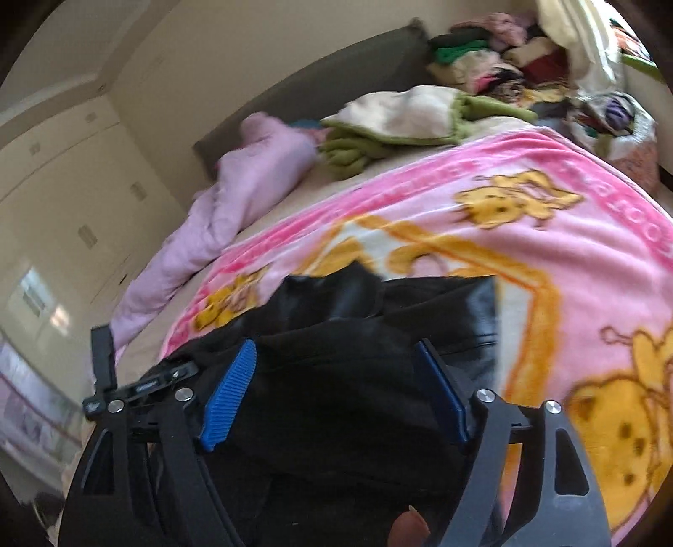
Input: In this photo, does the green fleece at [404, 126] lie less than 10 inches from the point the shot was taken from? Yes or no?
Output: No
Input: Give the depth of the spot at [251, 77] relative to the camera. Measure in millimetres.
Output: Approximately 1605 millimetres.
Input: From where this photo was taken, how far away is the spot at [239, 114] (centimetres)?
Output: 171.9 centimetres from the camera.
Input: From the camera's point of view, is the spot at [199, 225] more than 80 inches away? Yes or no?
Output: No
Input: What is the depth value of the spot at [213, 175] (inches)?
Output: It's roughly 80.3 inches from the lens.
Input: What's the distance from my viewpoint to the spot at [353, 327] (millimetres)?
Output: Maybe 234 millimetres.
